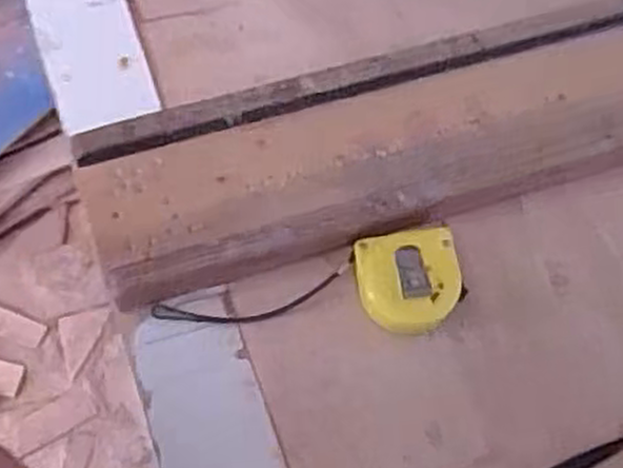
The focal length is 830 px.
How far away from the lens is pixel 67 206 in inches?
58.13

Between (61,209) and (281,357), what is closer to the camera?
(281,357)

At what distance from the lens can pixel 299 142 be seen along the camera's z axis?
1.960 feet

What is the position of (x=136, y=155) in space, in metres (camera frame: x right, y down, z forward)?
(-0.123, -0.055, 0.579)

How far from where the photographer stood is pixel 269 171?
1.912ft

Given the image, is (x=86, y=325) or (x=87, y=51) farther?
(x=86, y=325)

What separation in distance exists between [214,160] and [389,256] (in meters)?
0.142

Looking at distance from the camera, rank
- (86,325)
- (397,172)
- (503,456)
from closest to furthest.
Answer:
(503,456)
(397,172)
(86,325)

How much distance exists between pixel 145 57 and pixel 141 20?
3.7 cm

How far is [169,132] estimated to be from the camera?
0.574 metres

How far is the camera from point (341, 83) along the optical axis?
598 millimetres

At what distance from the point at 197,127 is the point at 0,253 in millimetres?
984

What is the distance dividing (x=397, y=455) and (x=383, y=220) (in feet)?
0.504

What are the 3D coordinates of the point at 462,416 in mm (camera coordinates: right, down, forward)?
(98, 118, 539)

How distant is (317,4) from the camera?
660 millimetres

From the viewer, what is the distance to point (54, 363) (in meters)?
1.383

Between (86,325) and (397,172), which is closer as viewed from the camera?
(397,172)

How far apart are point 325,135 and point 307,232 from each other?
85 millimetres

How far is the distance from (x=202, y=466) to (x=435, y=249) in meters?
0.206

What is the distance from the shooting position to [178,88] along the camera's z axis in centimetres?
62.9

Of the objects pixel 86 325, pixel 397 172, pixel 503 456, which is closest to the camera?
pixel 503 456

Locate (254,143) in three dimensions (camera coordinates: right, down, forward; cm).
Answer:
(-4.1, -6.5, 59.8)

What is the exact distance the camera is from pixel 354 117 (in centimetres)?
60.7
